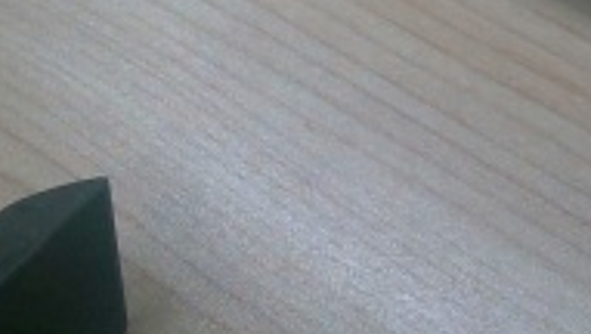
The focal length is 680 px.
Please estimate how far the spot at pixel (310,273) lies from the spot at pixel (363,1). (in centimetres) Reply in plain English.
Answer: Roughly 6.8 centimetres.
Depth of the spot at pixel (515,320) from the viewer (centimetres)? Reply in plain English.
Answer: It's 12.5 centimetres away.
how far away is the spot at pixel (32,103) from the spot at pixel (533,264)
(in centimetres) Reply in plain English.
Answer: That's roughly 11.4 centimetres.
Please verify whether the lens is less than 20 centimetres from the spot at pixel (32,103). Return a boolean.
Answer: True
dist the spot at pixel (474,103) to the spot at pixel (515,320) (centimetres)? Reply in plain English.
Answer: Best guess: 4.8 centimetres.
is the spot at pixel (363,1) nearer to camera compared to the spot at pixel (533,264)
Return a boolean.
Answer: False
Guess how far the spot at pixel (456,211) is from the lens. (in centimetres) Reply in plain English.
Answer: Close to 13.6 centimetres.
